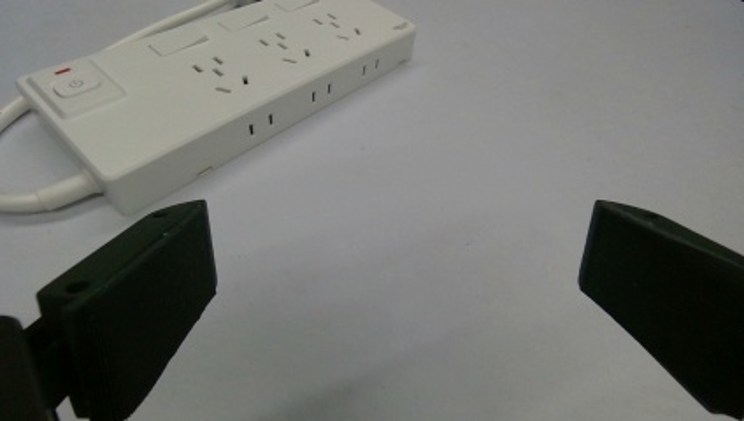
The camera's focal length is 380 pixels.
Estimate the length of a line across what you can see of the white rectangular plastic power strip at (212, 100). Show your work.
Physical span: about 20.9 cm
Endpoints: (67, 147), (413, 37)
Span in pixels = sqrt((413 - 67)^2 + (147 - 37)^2) = 363 px
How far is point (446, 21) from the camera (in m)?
0.324
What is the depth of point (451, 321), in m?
0.163
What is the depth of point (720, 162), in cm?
25.6
